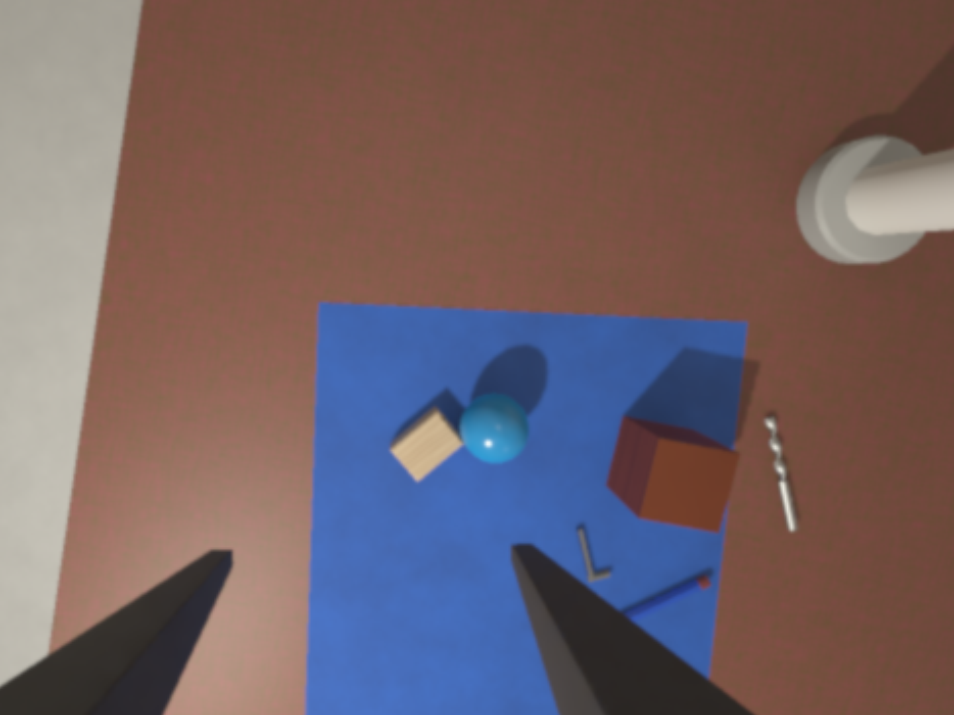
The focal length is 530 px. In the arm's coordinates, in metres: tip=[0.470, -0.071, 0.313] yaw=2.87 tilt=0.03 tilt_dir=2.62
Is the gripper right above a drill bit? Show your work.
Drill bit: at (781, 477)
Going straight down, the gripper lands at: (382, 381)
Error right in the picture ≈ 0.308 m
Error up in the picture ≈ -0.081 m
Picture right, in the arm's axes = (cos(yaw), sin(yaw)) = (cos(2.87), sin(2.87)) = (-0.963, 0.268)
Picture up, in the arm's axes = (-sin(yaw), cos(yaw)) = (-0.268, -0.963)
Move = error right × picture right + error up × picture up = 0.308 × (-0.963, 0.268) + (-0.081) × (-0.268, -0.963) = (-0.275, 0.161) m
Goal = tip + move = (0.470, -0.071) + (-0.275, 0.161) = (0.195, 0.090) m
Distance to move = √((-0.275)² + 0.161²) = 0.319 m
Lined up (within 0.02 m)? 0.319 ≥ 0.02, so no
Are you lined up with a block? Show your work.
Block: at (425, 444)
Going straight down, the gripper lands at: (382, 381)
Error right in the picture ≈ 0.031 m
Error up in the picture ≈ -0.044 m
Picture right, in the arm's axes = (cos(yaw), sin(yaw)) = (cos(2.87), sin(2.87)) = (-0.963, 0.268)
Picture up, in the arm's axes = (-sin(yaw), cos(yaw)) = (-0.268, -0.963)
Move = error right × picture right + error up × picture up = 0.031 × (-0.963, 0.268) + (-0.044) × (-0.268, -0.963) = (-0.018, 0.051) m
Goal = tip + move = (0.470, -0.071) + (-0.018, 0.051) = (0.452, -0.020) m
Distance to move = √((-0.018)² + 0.051²) = 0.054 m
Lined up (within 0.02 m)? 0.054 ≥ 0.02, so no
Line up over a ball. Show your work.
Ball: at (495, 427)
Going straight down, the gripper lands at: (382, 381)
Error right in the picture ≈ 0.076 m
Error up in the picture ≈ -0.024 m
Picture right, in the arm's axes = (cos(yaw), sin(yaw)) = (cos(2.87), sin(2.87)) = (-0.963, 0.268)
Picture up, in the arm's axes = (-sin(yaw), cos(yaw)) = (-0.268, -0.963)
Move = error right × picture right + error up × picture up = 0.076 × (-0.963, 0.268) + (-0.024) × (-0.268, -0.963) = (-0.067, 0.043) m
Goal = tip + move = (0.470, -0.071) + (-0.067, 0.043) = (0.403, -0.028) m
Distance to move = √((-0.067)² + 0.043²) = 0.080 m
Lined up before moving (within 0.02 m)? 0.080 ≥ 0.02, so no
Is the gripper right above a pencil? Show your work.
Pencil: at (669, 597)
Going straight down, the gripper lands at: (382, 381)
Error right in the picture ≈ 0.221 m
Error up in the picture ≈ -0.176 m
Picture right, in the arm's axes = (cos(yaw), sin(yaw)) = (cos(2.87), sin(2.87)) = (-0.963, 0.268)
Picture up, in the arm's axes = (-sin(yaw), cos(yaw)) = (-0.268, -0.963)
Move = error right × picture right + error up × picture up = 0.221 × (-0.963, 0.268) + (-0.176) × (-0.268, -0.963) = (-0.166, 0.229) m
Goal = tip + move = (0.470, -0.071) + (-0.166, 0.229) = (0.304, 0.158) m
Distance to move = √((-0.166)² + 0.229²) = 0.283 m
Lined up (within 0.02 m)? 0.283 ≥ 0.02, so no
